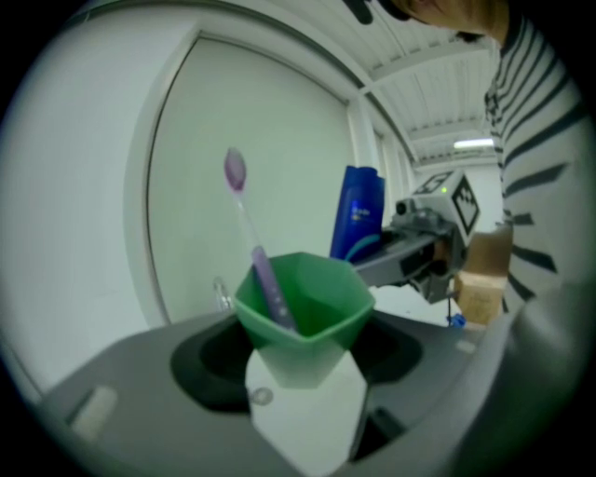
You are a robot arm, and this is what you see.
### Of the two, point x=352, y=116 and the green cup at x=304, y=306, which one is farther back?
Point x=352, y=116.

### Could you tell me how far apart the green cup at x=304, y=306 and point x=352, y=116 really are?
Approximately 187.9 cm.

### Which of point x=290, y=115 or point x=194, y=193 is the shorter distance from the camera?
Point x=194, y=193.

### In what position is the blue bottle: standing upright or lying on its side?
Standing upright

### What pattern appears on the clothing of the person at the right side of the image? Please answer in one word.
Stripes

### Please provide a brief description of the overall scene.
A wide-angle view shows a gripper in the foreground with a green and white cup holding a purple toothbrush. Behind it are a blue bottle and another mechanical device bearing a cube with black-and-white markers. A person in patterned clothing is partly visible at the right, within a bright room that has white walls and a white ceiling.

